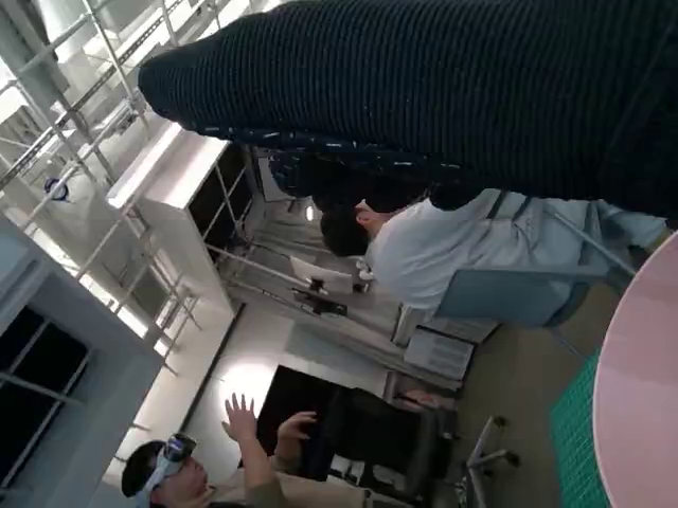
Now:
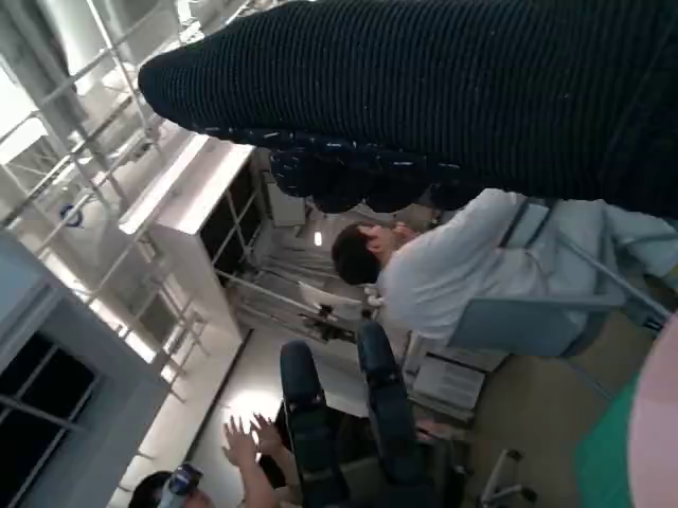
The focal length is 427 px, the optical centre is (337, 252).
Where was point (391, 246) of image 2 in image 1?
[380, 218]
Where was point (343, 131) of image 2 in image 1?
on the gripper
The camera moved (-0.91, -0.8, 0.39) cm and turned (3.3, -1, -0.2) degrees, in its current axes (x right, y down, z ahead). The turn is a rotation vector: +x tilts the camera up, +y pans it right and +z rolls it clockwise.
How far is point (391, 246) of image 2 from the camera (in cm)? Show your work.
Match in image 1: (380, 218)
Lens distortion: small
Corrected for the turn = (380, 218) rotated by (-3.3, 1, 0.2) degrees = (387, 243)
Disparity in x = 387 − 391 = -4 px, too small to triangulate
Estimated depth ≈ 120.2 cm
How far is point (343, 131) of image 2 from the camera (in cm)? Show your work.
Match in image 1: it moves with the camera, so can't triangulate
Estimated depth ≈ 7.2 cm
